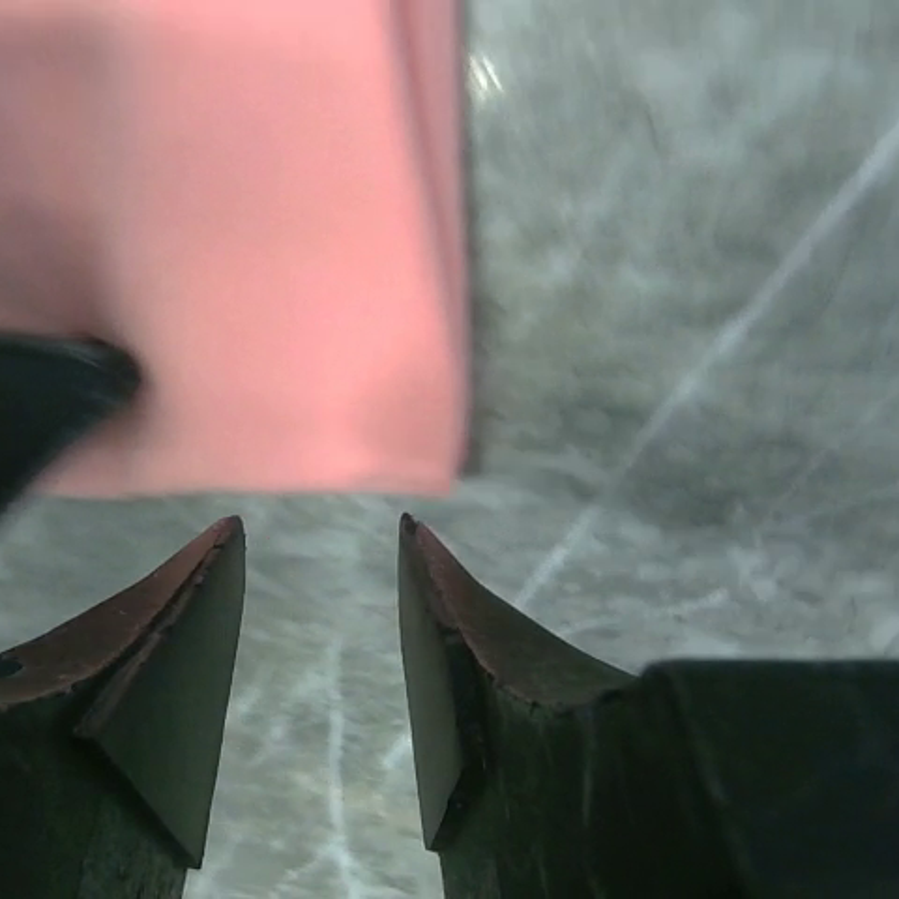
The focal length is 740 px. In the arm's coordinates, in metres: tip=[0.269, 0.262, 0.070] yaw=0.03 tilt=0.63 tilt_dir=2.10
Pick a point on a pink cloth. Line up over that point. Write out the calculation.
Pink cloth: at (206, 186)
Where the gripper would land: (389, 458)
Error right in the image ≈ -0.047 m
Error up in the image ≈ 0.067 m
Image right, in the arm's axes = (cos(yaw), sin(yaw)) = (cos(0.03), sin(0.03)) = (1.000, 0.030)
Image up, in the arm's axes = (-sin(yaw), cos(yaw)) = (-0.030, 1.000)
Move = error right × image right + error up × image up = -0.047 × (1.000, 0.030) + 0.067 × (-0.030, 1.000) = (-0.049, 0.066) m
Target = tip + move = (0.269, 0.262) + (-0.049, 0.066) = (0.220, 0.328) m
Distance to move = √((-0.049)² + 0.066²) = 0.082 m
Lined up before moving (within 0.02 m)? 0.082 ≥ 0.02, so no
